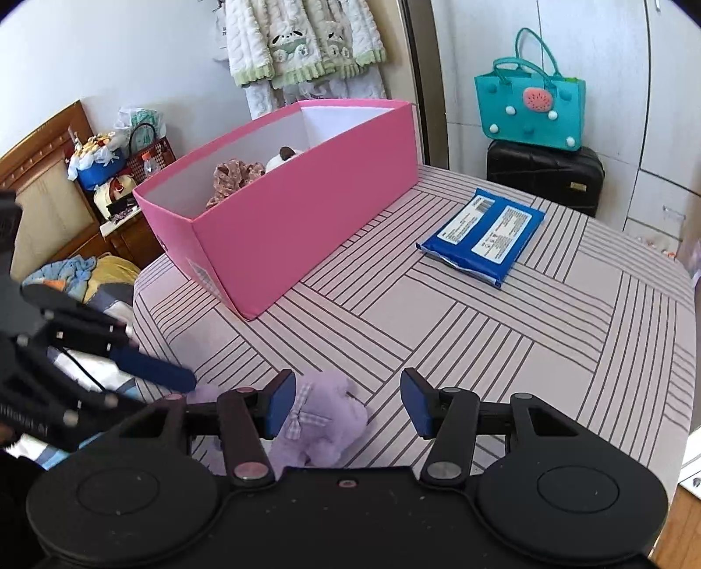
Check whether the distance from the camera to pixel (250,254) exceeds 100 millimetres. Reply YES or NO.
YES.
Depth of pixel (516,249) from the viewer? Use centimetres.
26.5 centimetres.
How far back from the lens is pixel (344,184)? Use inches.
11.7 inches.
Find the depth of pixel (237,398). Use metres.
0.092 metres.
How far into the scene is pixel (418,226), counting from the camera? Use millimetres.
332 millimetres.
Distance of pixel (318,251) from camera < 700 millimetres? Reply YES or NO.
YES.
